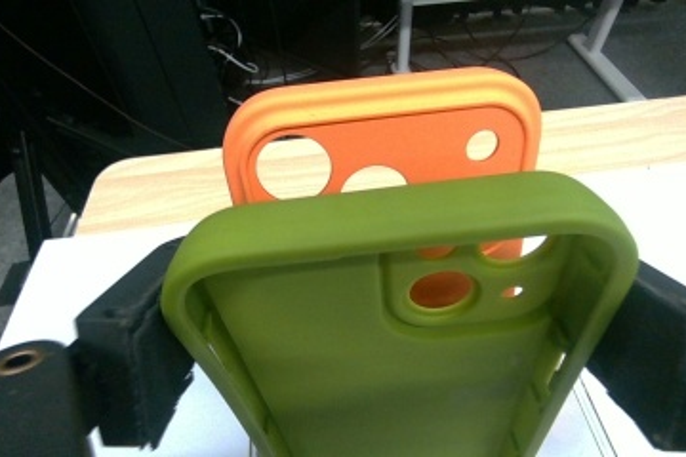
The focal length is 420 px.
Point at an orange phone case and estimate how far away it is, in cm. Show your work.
Pixel: (391, 134)
Opposite edges: (223, 149), (540, 113)
Size in pixels = sqrt((540 - 223)^2 + (149 - 113)^2) = 319 px
Actual size ≈ 7.1 cm
Depth = focal length * actual size / size in pixels = 420 * 7.1 / 319 = 9.3 cm
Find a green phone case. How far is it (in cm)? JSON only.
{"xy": [401, 353], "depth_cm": 8.9}
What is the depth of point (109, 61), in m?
1.002
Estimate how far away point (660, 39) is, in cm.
166.7
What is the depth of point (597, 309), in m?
0.072
